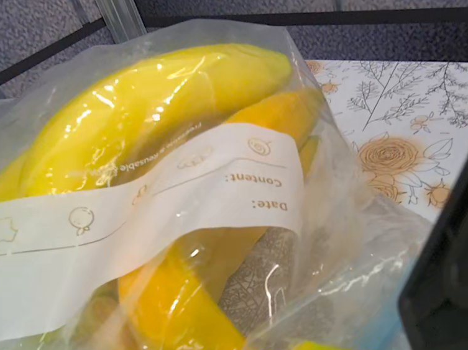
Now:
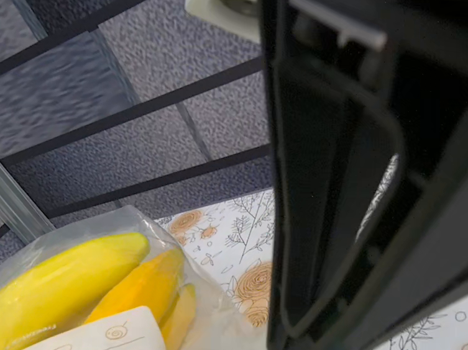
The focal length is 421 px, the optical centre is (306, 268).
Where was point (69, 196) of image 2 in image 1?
[173, 7]
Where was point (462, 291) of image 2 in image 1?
moved
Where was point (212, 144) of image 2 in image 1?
out of view
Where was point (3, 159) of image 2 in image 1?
out of view
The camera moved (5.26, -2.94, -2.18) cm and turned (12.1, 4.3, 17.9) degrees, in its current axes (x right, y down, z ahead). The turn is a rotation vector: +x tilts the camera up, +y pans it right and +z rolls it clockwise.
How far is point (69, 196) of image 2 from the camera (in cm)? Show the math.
In image 1: (173, 7)
Lens distortion: small, but non-square pixels can throw off triangulation
Depth by eye ~ 60.5 cm
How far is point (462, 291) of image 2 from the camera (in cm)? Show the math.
In image 1: it moved, so can't triangulate
Depth by eye ~ 7.0 cm
